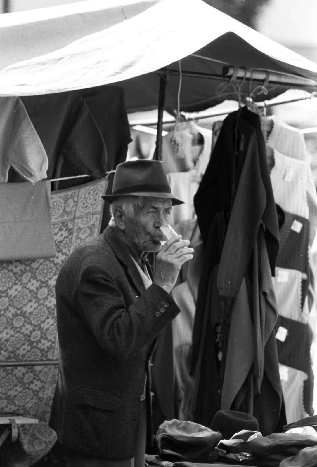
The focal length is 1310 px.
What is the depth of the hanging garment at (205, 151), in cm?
888.3
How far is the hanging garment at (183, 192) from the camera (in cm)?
868.0
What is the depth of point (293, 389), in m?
7.998
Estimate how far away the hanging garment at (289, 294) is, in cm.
824.2
